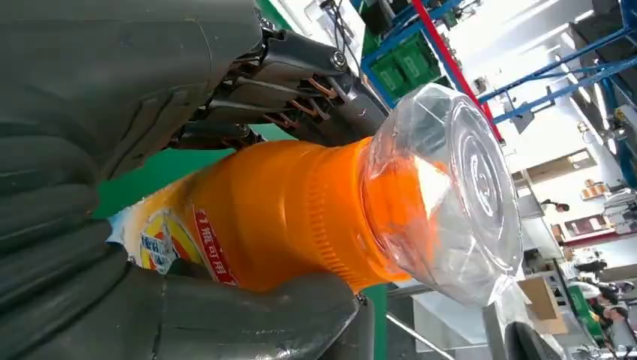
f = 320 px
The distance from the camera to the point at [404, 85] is 2.78 m.
